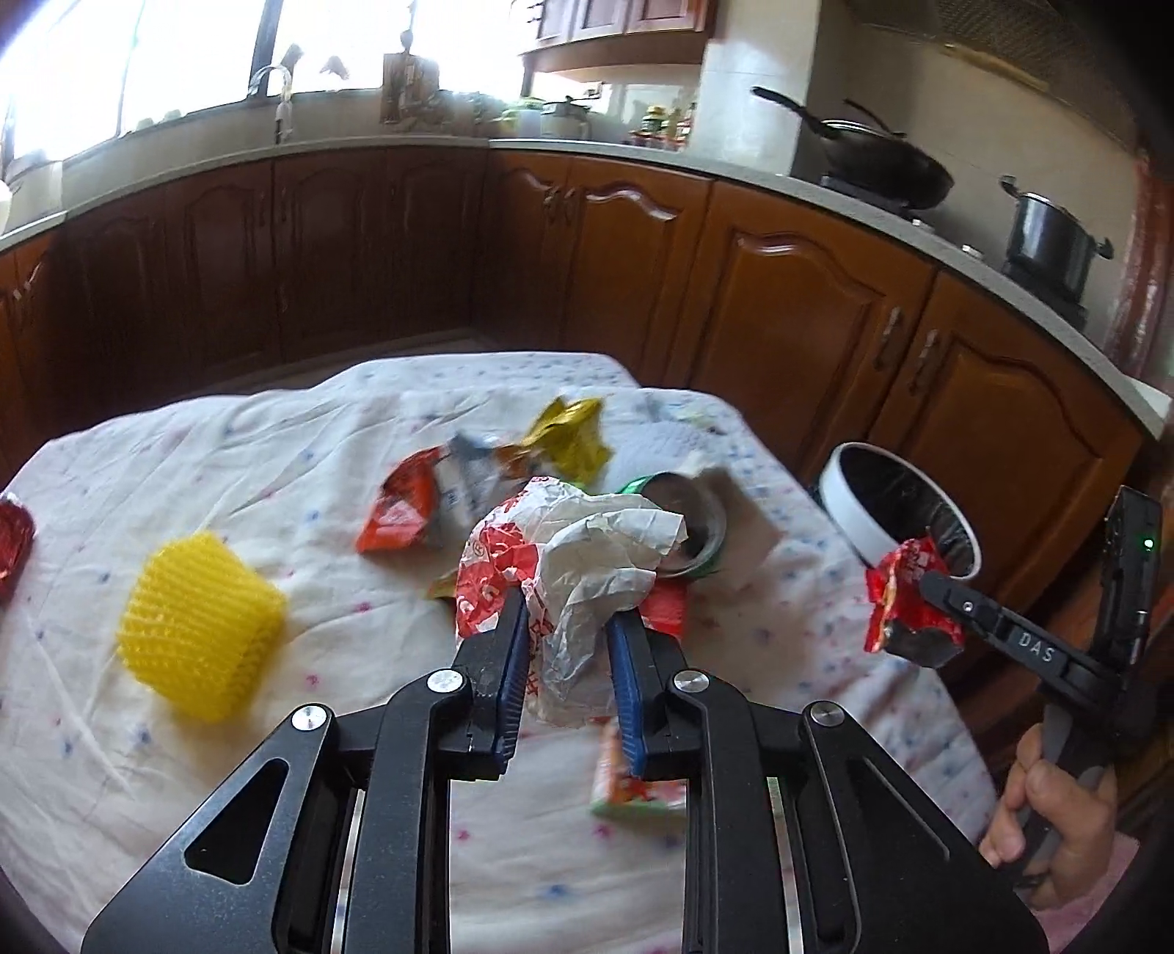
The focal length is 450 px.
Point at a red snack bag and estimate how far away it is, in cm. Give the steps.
Pixel: (401, 518)
Endpoints: (386, 550), (433, 447)
Apparent size = sqrt((433 - 386)^2 + (550 - 447)^2) = 113 px
True size ≈ 6.6 cm
Depth = focal length * true size / apparent size = 450 * 6.6 / 113 = 26.3 cm
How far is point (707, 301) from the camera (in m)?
0.819
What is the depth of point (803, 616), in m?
0.267
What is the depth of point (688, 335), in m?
0.885
